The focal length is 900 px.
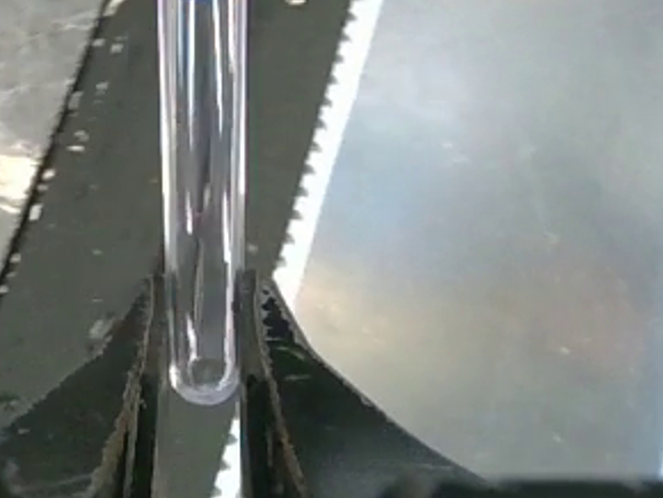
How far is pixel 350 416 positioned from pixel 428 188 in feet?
1.21

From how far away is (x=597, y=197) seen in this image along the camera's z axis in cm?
55.8

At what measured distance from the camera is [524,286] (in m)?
0.51

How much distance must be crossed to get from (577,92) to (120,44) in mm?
307

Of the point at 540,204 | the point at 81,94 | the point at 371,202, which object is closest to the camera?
the point at 81,94

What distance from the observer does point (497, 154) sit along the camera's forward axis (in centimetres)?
49.0

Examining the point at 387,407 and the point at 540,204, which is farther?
the point at 540,204

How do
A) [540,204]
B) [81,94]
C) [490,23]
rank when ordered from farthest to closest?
[540,204]
[490,23]
[81,94]

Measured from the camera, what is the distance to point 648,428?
0.60 meters

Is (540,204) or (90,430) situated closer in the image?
(90,430)

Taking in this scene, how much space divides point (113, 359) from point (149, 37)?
0.853ft

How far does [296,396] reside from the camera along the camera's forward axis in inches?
3.66

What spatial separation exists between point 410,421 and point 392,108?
0.15 metres

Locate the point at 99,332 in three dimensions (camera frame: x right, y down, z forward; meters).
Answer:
(-0.086, 0.031, 0.327)

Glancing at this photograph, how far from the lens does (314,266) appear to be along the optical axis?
401 millimetres

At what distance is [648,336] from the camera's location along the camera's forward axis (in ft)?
1.97

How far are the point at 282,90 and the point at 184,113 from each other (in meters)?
0.26

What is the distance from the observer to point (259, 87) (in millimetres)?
376

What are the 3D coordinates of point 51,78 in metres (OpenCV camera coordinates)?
(-0.102, -0.062, 0.312)

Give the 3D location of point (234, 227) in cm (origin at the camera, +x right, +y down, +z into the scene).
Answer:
(-1.5, -0.3, 13.7)

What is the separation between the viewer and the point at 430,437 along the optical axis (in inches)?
17.99

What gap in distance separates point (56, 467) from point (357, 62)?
0.36 meters

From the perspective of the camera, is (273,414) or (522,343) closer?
(273,414)
